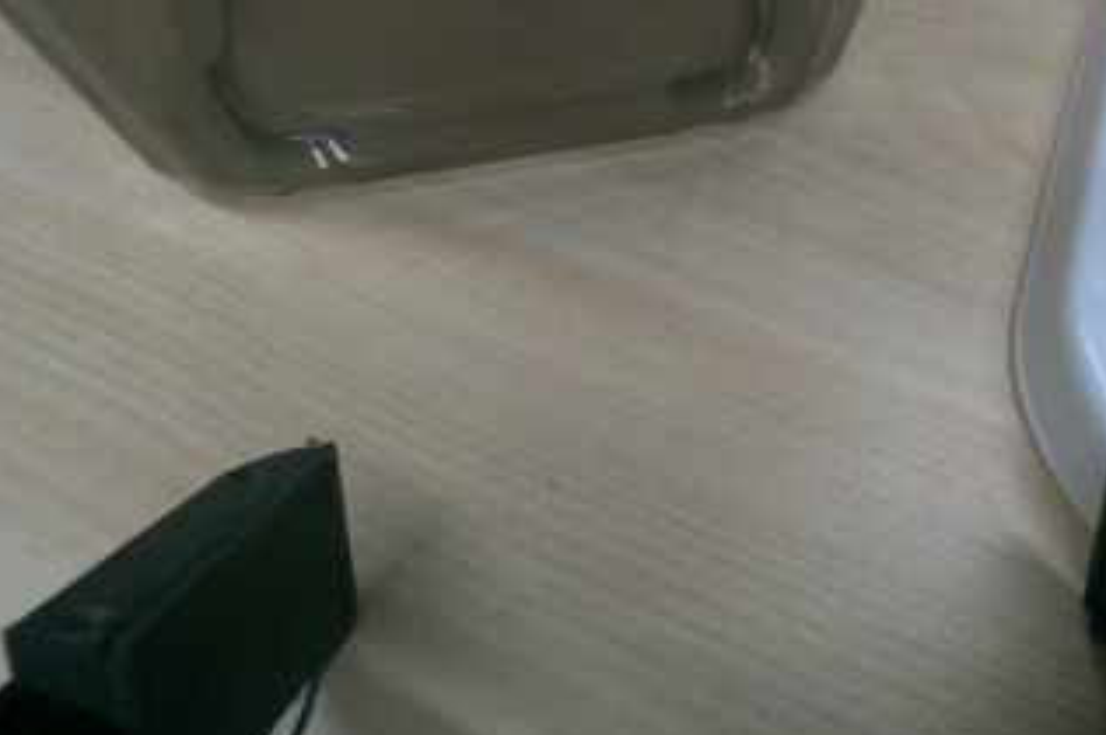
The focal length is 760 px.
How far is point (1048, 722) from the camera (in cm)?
9.2
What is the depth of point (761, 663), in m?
0.095
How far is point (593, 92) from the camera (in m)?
0.130
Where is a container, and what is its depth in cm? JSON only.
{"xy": [271, 96], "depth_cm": 10.8}
